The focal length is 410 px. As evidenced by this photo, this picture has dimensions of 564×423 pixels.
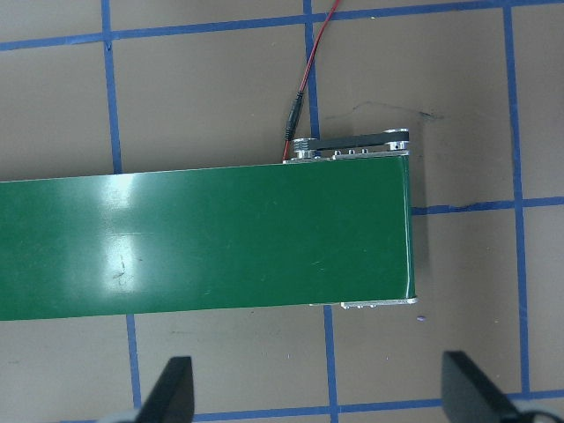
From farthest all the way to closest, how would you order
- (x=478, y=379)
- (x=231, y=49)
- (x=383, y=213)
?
(x=231, y=49) → (x=383, y=213) → (x=478, y=379)

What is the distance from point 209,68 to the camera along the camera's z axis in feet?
1.60

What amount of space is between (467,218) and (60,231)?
18.31 inches

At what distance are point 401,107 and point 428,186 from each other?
0.10 m

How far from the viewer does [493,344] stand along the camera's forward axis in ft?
1.64

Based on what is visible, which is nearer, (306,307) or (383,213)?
(383,213)

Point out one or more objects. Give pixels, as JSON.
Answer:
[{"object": "red wire", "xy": [313, 52]}]

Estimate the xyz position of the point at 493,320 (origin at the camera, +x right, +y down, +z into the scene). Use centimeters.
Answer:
(25.5, 13.4, 50.0)

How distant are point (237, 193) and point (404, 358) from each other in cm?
29.1

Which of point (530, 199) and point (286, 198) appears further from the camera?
point (530, 199)

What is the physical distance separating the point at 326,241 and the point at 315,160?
0.09 metres

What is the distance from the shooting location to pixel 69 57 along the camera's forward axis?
490 millimetres

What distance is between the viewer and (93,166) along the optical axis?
0.50 m

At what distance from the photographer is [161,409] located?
11.1 centimetres

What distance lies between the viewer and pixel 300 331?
1.650 feet

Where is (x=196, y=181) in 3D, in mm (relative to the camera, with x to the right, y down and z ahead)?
(-94, -31, 430)

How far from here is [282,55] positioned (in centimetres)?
48.6

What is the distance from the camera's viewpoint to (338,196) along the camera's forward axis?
1.402 feet
